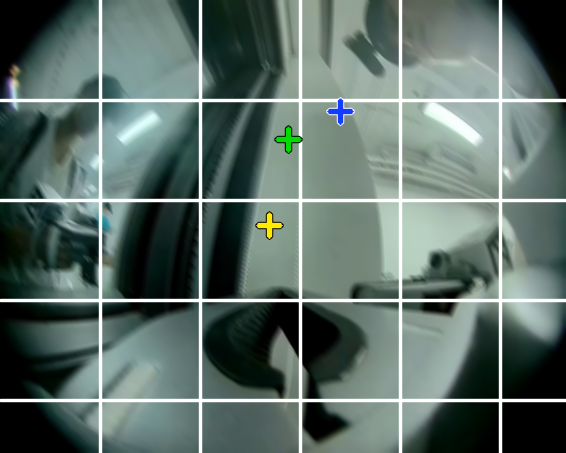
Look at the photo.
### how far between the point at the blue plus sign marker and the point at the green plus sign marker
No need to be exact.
192mm

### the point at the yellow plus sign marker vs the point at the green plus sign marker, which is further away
The point at the green plus sign marker

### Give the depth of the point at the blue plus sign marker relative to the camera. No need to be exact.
293mm

